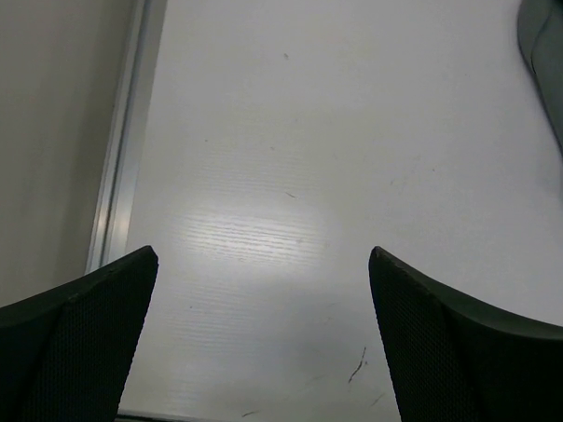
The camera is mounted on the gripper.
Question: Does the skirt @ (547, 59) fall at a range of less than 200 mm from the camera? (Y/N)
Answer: N

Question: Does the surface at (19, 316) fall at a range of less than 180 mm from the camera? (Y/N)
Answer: Y

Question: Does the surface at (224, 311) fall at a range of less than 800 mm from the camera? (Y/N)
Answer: Y

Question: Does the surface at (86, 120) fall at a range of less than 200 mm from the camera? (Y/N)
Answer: N

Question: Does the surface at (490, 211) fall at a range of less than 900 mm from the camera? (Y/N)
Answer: Y

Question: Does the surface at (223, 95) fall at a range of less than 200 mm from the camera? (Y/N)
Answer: N

